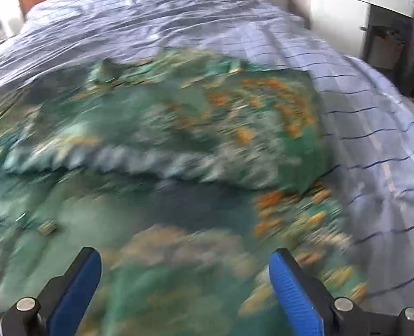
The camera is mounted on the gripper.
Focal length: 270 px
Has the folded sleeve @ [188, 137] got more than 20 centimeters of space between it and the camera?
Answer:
yep
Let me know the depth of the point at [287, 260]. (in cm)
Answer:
roughly 10.0 centimeters
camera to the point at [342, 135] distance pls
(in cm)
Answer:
roughly 30.8 centimeters
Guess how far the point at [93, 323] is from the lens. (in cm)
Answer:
roughly 13.2 centimeters
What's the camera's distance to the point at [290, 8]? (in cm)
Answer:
roughly 158.4 centimeters
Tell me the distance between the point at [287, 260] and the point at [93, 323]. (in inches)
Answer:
roughly 4.8 inches
